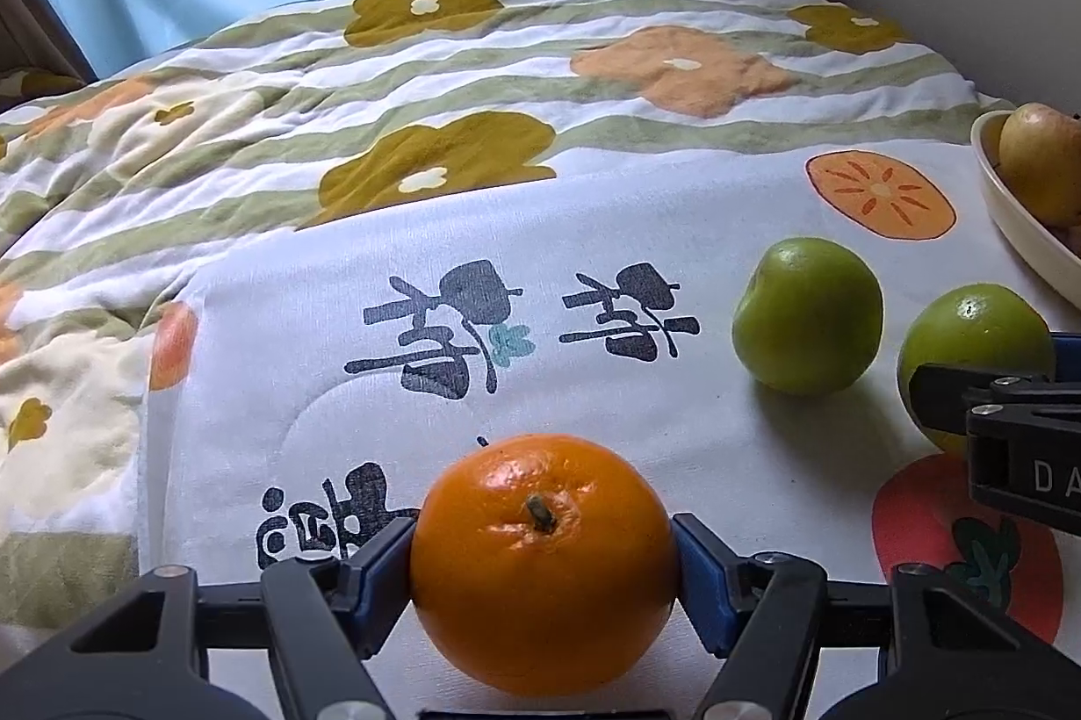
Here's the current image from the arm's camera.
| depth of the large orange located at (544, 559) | 118 mm |
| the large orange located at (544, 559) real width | 53 mm |
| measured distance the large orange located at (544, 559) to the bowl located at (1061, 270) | 276 mm |
